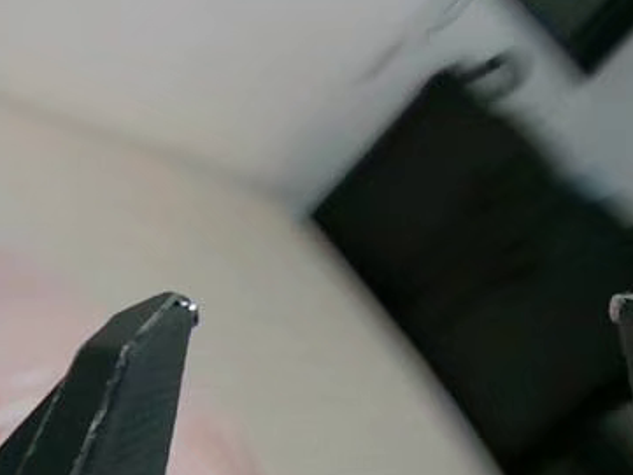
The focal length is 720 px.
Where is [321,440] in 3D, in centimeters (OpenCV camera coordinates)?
(0.7, 24.2, 84.5)

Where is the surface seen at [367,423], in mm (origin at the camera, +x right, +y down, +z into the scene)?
(69, 249, 946)

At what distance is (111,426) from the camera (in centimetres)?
7.8

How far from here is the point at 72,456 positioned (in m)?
0.072

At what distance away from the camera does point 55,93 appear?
0.922 metres

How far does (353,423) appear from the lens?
921 mm

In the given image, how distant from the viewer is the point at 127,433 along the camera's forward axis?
0.274 feet

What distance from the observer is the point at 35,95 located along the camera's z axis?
911 millimetres

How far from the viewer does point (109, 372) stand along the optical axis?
8.2cm

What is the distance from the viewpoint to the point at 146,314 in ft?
0.323

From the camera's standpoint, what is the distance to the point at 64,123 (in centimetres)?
95.7
